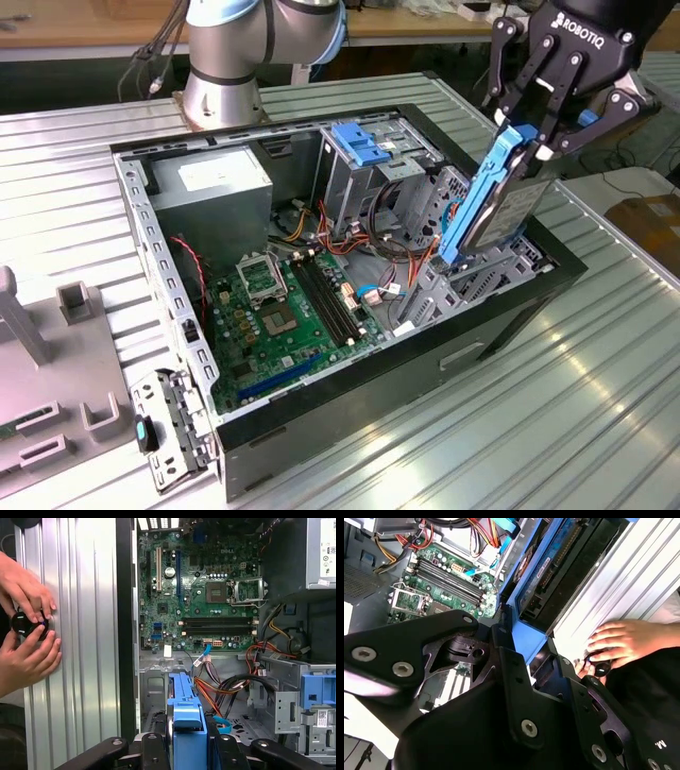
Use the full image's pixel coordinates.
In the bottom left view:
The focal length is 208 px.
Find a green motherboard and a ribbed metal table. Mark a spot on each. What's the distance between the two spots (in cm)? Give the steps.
Green motherboard: at (199, 587), depth ≈ 42.6 cm
Ribbed metal table: at (79, 676), depth ≈ 45.9 cm
Gap across the image ≈ 32.2 cm
Depth gap = 45.9 − 42.6 = 3.3 cm
Total distance = √(gap across the image² + depth gap²) = √(32.2² + 3.3²) = 32.4 cm
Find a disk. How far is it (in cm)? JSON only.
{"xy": [186, 725], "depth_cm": 12.7}
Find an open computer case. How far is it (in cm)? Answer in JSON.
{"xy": [126, 623], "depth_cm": 27.8}
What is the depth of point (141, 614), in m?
0.431
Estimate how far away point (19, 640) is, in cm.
42.8
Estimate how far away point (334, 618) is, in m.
0.360
